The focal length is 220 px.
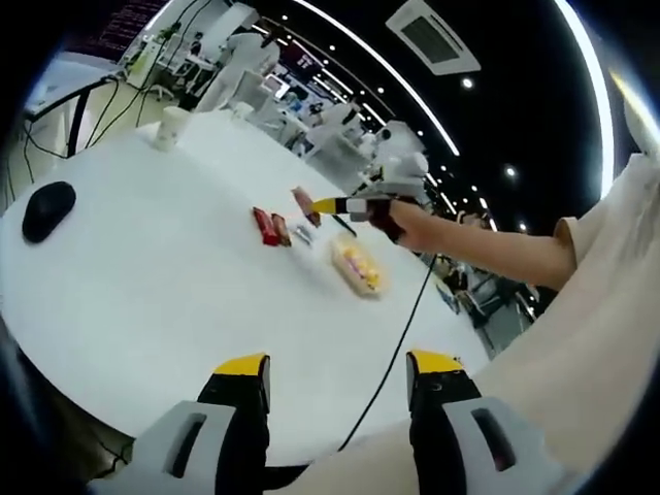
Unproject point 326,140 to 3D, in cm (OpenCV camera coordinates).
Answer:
(-6.8, -90.3, 162.2)

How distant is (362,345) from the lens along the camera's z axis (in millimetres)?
390

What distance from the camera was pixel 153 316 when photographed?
162 millimetres

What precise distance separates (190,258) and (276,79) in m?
2.883

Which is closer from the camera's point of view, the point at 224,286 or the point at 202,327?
the point at 202,327

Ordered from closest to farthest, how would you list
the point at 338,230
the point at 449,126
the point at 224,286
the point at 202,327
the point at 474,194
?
the point at 202,327
the point at 224,286
the point at 338,230
the point at 449,126
the point at 474,194

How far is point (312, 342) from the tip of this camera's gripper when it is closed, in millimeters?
209

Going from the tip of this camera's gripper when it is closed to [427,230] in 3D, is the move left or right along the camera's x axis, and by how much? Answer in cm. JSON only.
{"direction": "right", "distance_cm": 15.1}

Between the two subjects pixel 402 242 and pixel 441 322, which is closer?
pixel 402 242

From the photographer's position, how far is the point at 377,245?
94.6 centimetres

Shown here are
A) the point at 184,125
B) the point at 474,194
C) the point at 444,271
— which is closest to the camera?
the point at 184,125

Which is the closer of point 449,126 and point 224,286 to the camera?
point 224,286

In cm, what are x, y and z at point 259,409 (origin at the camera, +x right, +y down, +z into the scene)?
(-2.9, 6.0, 6.4)

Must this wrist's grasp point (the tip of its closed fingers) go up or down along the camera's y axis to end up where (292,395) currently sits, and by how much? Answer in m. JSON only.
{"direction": "down", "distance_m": 0.124}

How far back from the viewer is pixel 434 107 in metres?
3.203

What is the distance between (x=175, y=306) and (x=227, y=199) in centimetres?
26.4

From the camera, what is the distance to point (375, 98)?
15.410 feet

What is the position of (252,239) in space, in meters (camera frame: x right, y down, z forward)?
(-0.148, -0.022, 0.372)

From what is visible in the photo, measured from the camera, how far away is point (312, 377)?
0.263 m

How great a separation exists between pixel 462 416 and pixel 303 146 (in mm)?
2051

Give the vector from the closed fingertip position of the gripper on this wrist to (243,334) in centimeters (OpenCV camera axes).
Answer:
(-10.9, 5.1, 11.4)

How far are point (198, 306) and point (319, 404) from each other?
195mm

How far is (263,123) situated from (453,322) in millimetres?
1967

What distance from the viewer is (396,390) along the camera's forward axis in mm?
358

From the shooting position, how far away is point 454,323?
1087 mm

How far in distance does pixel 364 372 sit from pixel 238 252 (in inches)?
11.59

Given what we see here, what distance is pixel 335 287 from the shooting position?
1.541 feet
